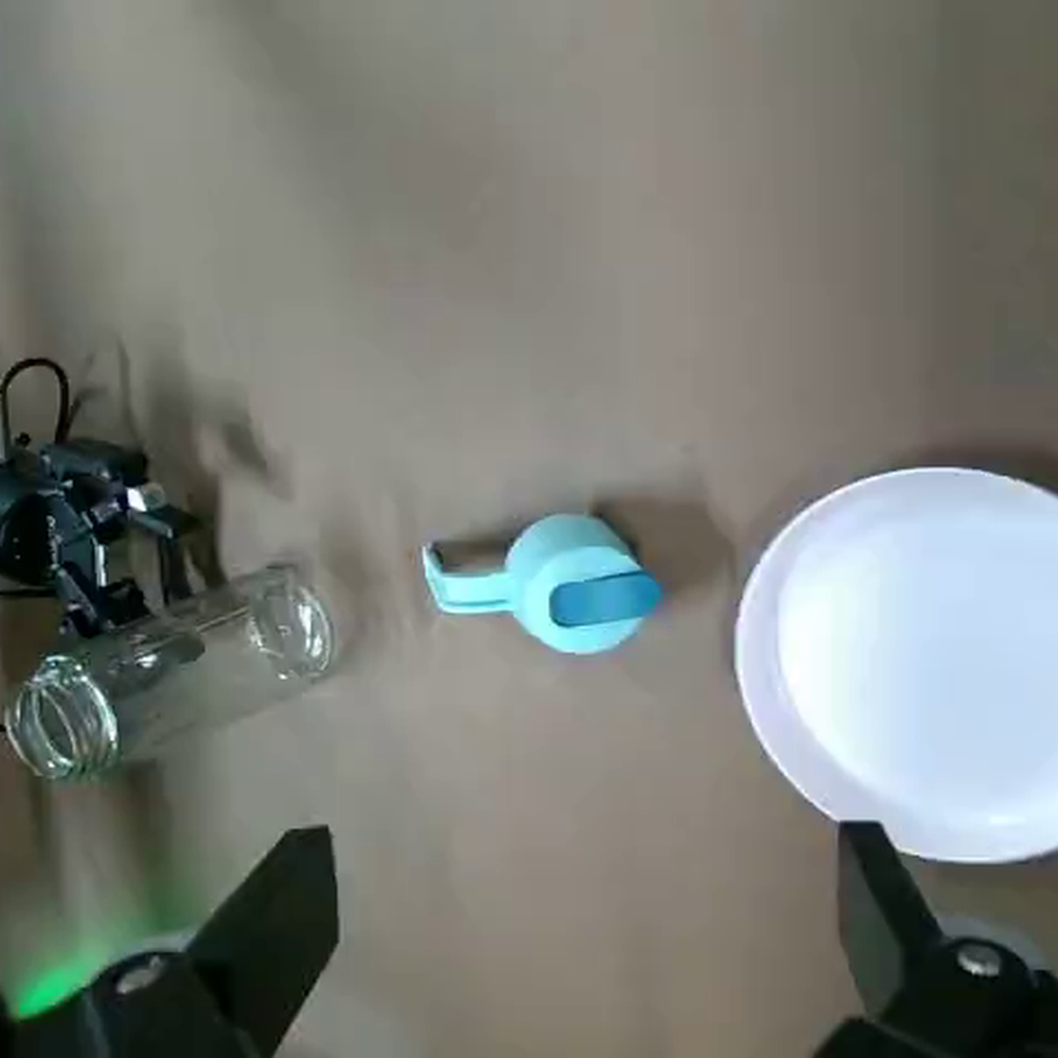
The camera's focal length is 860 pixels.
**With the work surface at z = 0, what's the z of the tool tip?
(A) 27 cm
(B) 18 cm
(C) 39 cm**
(A)

